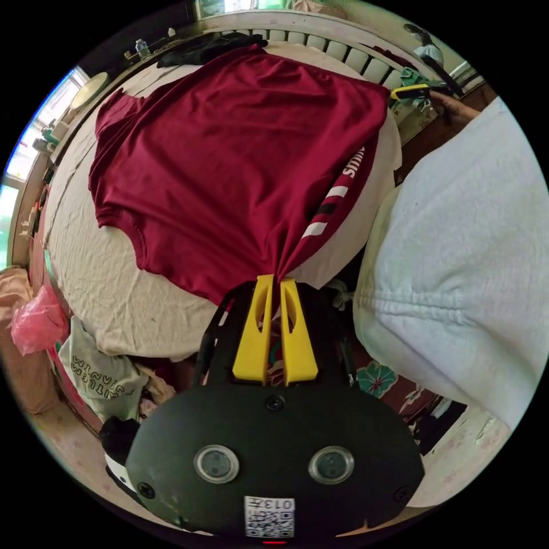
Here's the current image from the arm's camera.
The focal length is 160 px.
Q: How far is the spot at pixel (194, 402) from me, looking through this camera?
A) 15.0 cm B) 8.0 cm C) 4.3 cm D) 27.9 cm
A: C
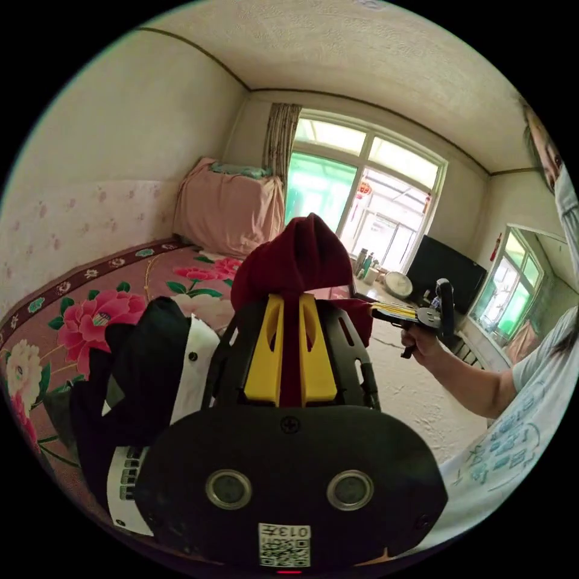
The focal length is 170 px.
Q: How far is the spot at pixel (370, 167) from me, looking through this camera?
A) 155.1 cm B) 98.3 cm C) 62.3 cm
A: A
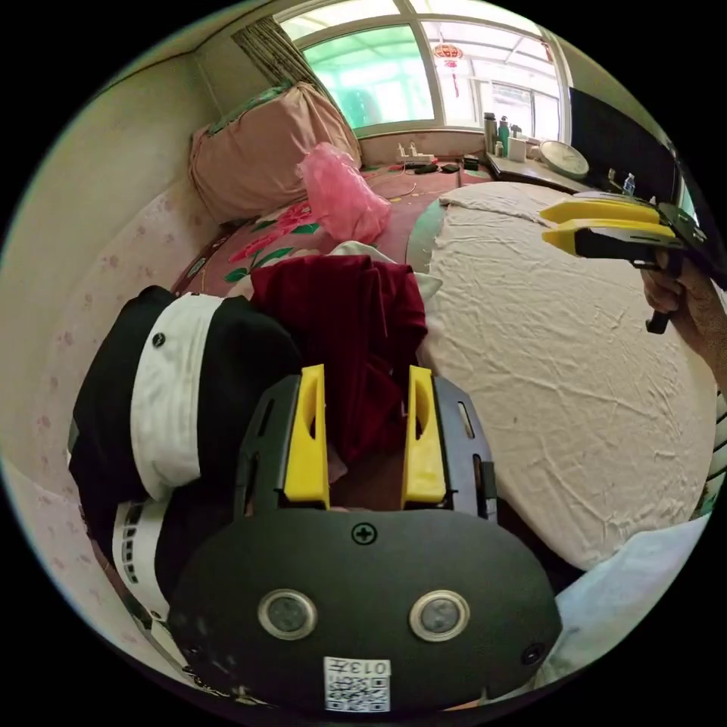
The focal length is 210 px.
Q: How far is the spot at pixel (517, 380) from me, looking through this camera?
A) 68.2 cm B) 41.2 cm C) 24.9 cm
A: C
